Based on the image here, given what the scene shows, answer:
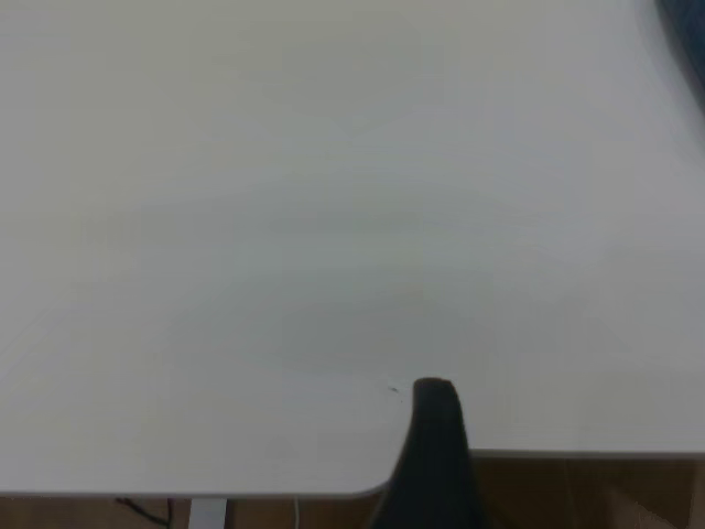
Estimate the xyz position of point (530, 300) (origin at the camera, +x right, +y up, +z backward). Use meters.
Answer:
(0.106, -0.018, -0.423)

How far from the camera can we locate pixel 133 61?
0.54m

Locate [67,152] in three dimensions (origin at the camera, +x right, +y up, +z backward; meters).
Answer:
(-0.211, 0.086, -0.491)

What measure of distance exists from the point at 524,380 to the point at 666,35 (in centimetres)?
33.5

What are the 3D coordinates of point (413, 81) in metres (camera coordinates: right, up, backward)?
(0.042, 0.149, -0.527)

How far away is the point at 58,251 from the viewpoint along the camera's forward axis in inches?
17.51

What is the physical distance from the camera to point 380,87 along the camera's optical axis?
523mm

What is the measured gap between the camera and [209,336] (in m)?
0.41

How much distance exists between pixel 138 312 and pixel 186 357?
0.152 feet

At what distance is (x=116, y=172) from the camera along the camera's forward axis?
1.578ft

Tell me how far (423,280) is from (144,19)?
33.3 cm

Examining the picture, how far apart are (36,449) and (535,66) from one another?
438 mm

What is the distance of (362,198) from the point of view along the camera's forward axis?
467 millimetres

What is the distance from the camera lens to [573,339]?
40.8cm

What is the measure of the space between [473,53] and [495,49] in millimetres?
19

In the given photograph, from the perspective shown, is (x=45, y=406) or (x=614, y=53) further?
(x=614, y=53)

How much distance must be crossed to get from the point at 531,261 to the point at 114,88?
340 mm

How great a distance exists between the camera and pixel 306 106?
0.51 metres

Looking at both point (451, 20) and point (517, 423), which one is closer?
point (517, 423)

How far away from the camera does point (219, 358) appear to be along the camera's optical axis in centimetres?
40.2
